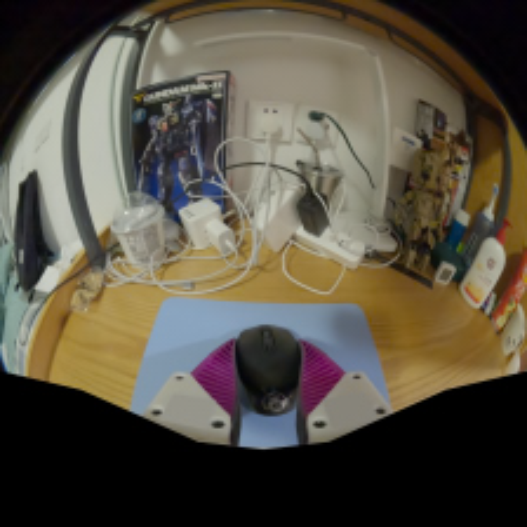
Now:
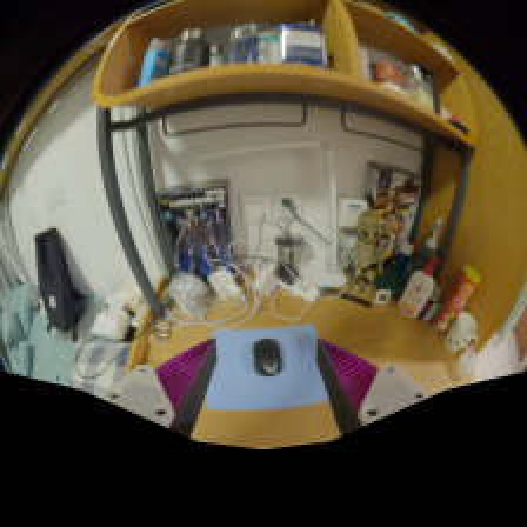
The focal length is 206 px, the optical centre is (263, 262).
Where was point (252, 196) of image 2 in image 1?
[266, 102]
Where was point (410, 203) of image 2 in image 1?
[464, 161]
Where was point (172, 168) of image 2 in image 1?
[163, 72]
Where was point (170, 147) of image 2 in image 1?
[167, 50]
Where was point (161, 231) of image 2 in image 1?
[128, 144]
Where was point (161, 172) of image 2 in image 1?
[148, 78]
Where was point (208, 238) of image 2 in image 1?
[189, 147]
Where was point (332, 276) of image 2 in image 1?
[378, 235]
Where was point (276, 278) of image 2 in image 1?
[293, 220]
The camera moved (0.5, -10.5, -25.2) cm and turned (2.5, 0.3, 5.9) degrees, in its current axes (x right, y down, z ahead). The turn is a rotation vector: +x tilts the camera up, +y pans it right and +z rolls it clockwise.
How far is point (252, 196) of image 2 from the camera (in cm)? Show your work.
In image 1: (266, 102)
Lens distortion: too large to triangulate
Estimated depth ≈ 56.9 cm
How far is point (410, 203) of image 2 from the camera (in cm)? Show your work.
In image 1: (464, 161)
Lens distortion: too large to triangulate
Estimated depth ≈ 51.8 cm
